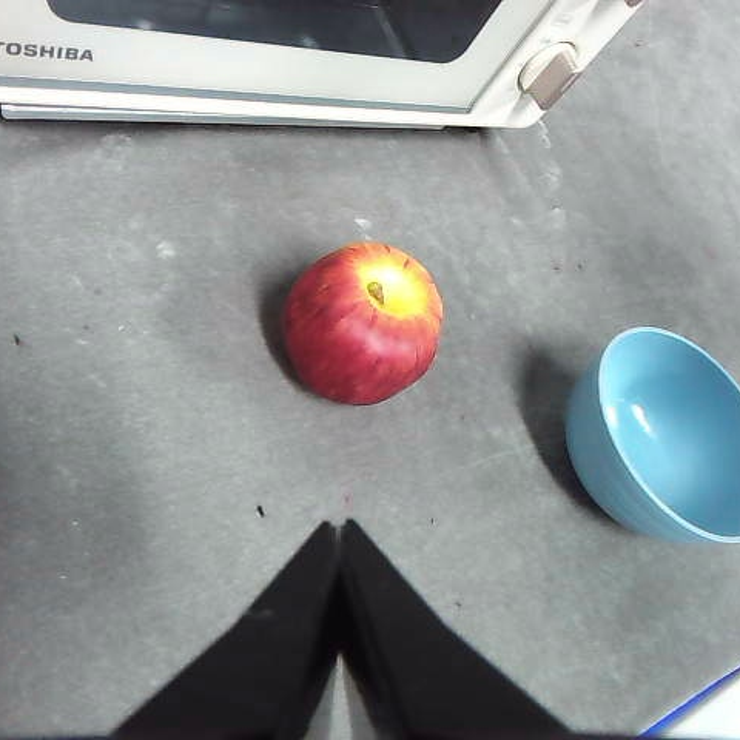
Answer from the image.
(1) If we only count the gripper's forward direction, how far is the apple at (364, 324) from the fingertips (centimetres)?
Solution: 18.3 centimeters
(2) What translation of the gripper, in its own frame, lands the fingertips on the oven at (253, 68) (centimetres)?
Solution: 4.4 centimeters left, 9.0 centimeters up, 28.0 centimeters forward
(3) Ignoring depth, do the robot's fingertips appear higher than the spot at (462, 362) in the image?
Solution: no
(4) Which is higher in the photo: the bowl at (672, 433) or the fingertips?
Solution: the bowl at (672, 433)
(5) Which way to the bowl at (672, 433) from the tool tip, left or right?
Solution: right
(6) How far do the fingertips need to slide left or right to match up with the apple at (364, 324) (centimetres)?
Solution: 1.0 centimeters right
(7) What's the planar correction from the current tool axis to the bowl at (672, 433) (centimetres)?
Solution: 20.0 centimeters right, 11.4 centimeters down
